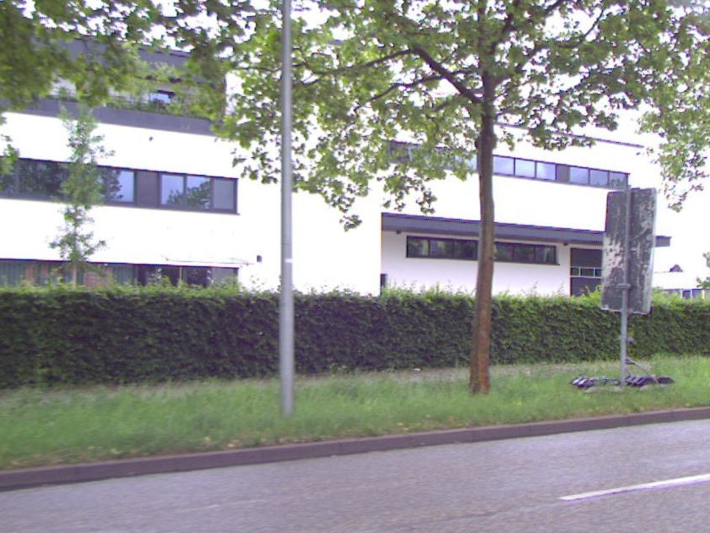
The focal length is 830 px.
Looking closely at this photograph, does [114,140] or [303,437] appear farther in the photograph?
[114,140]

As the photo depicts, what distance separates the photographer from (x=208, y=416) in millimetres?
9773

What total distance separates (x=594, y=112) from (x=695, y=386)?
4.80 m

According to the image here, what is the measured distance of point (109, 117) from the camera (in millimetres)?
29649

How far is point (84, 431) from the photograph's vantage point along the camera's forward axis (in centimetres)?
865

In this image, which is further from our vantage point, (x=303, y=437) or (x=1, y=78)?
(x=1, y=78)

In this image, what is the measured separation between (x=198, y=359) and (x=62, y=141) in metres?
16.4

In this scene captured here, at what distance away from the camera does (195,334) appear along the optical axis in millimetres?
15373

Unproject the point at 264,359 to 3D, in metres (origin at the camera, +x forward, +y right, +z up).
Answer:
(16.06, -1.76, -1.73)

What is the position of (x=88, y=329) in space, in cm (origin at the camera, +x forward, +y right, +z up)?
(1430, -464, -105)

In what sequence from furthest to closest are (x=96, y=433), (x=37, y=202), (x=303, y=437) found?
1. (x=37, y=202)
2. (x=303, y=437)
3. (x=96, y=433)

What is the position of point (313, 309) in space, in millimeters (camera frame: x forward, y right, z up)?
(16788, -851, -850)

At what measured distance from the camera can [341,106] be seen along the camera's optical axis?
12484 millimetres

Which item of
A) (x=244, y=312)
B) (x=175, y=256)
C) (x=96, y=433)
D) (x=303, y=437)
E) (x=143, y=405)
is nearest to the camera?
(x=96, y=433)

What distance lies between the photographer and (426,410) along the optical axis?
10955 millimetres

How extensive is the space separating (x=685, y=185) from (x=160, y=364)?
545 inches

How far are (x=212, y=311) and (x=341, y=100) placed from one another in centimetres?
489

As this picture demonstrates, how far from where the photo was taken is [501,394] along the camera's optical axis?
42.3 feet

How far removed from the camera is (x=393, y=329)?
58.6 feet

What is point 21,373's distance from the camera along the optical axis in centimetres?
1356

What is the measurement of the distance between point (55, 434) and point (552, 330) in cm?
1431

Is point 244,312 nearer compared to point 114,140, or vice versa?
point 244,312

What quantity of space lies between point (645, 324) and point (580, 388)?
33.5 feet
